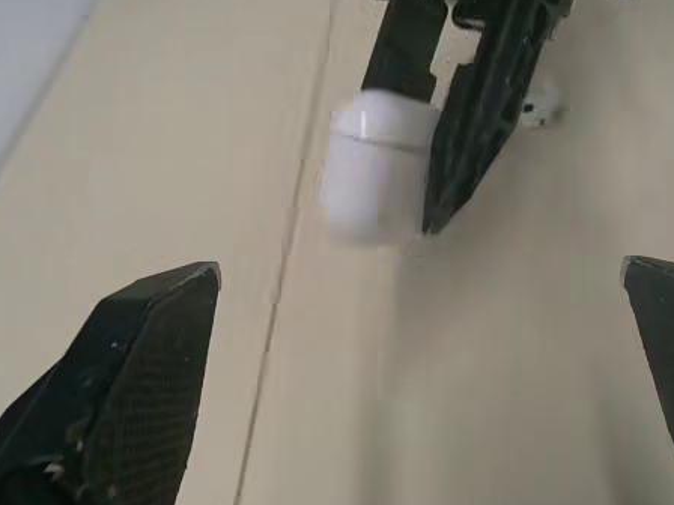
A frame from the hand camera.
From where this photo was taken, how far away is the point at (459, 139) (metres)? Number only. 0.170
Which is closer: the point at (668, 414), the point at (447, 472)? point at (668, 414)
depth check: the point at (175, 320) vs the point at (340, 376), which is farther point at (340, 376)
